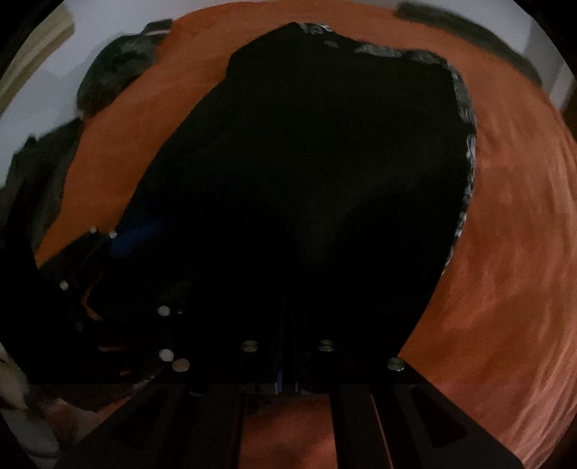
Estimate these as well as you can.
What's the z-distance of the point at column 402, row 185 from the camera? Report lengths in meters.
Estimated at 0.097 m.
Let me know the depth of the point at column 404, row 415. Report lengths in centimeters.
4.2 cm.
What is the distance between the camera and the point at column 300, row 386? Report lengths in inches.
It's roughly 2.6 in from the lens.
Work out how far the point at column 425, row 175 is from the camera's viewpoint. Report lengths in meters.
Maybe 0.093 m.
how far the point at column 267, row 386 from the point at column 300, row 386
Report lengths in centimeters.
I get 1.2 cm.
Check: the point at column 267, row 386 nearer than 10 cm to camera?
Yep.
